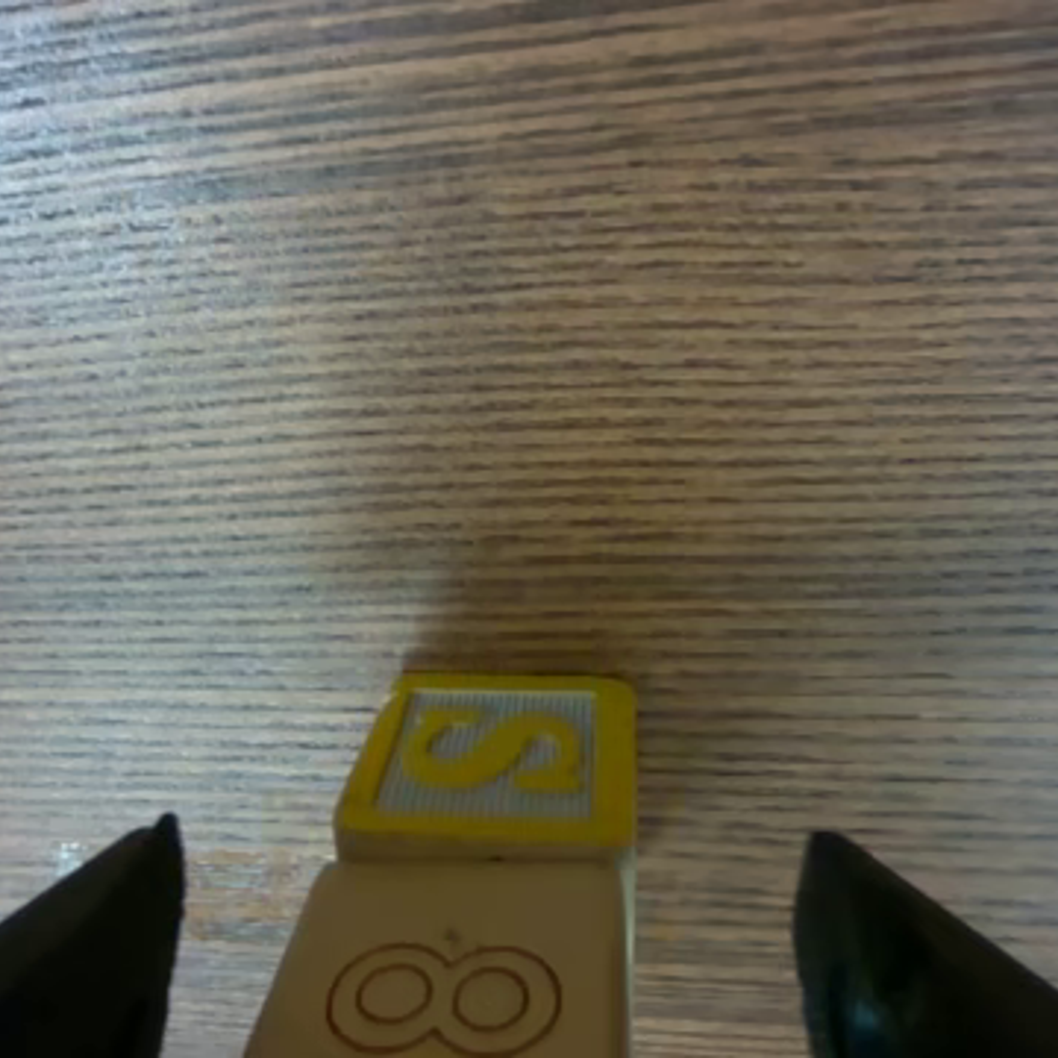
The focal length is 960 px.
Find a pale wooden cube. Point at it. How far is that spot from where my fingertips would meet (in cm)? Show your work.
Where the fingertips would meet: at (486, 876), depth: about 9.5 cm
Pale wooden cube: at (454, 959), depth: about 8.0 cm
Ahead = object depth - fingertip depth = 8.0 - 9.5 = -1.5 cm
Right of the fingertips: about -0.3 cm
Down from the fingertips: about 0.2 cm
Total distance = sqrt(ahead^2 + right^2 + down^2) = sqrt((-1.5)^2 + (-0.3)^2 + 0.2^2) = 1.5 cm
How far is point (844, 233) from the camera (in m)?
0.095
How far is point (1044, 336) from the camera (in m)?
0.097
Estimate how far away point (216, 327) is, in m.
0.108
